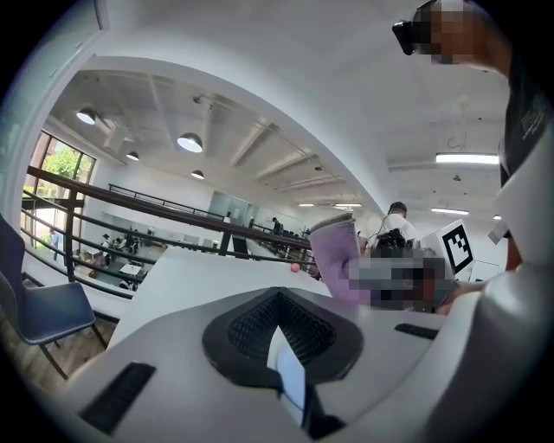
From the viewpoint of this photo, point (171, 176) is 496.2 cm away.
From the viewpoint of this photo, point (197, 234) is 553.2 cm away.
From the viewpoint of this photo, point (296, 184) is 606.0 cm away.
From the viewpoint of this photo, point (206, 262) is 69.6 cm away.
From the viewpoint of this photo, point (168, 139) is 402.7 cm away.
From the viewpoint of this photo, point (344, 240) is 16.0 cm away.
